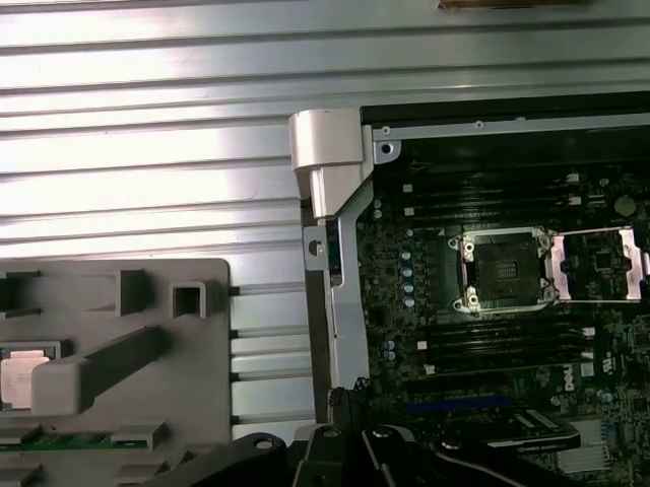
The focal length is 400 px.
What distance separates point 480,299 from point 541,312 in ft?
0.19

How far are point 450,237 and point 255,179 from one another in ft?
0.61

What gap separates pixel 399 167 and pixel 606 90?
0.23 m

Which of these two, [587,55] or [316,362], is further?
[587,55]

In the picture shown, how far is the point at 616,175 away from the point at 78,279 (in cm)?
50.4

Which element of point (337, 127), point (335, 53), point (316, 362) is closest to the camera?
point (337, 127)

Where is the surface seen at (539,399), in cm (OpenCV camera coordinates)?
(19.5, 13.6, 36.0)

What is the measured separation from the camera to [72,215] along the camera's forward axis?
1.223 ft

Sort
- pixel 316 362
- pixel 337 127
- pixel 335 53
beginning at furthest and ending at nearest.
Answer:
pixel 335 53 > pixel 316 362 > pixel 337 127

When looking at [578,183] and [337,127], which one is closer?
[337,127]

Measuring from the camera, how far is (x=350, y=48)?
0.38 m

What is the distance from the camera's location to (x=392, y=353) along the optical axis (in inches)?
13.73

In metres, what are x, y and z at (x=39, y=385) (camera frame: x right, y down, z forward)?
(-0.161, 0.077, 0.225)

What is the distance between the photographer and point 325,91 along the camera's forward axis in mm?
381

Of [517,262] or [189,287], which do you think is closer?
[189,287]

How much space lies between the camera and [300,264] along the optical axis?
376mm

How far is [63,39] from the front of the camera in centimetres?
37.6

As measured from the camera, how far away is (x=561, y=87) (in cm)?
38.5

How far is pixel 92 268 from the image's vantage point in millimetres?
365

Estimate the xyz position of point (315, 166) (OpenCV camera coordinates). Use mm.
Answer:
(-4, -43, 212)

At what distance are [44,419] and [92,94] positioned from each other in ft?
0.99

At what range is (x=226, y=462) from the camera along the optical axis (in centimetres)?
9.4

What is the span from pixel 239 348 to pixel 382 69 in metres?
0.30
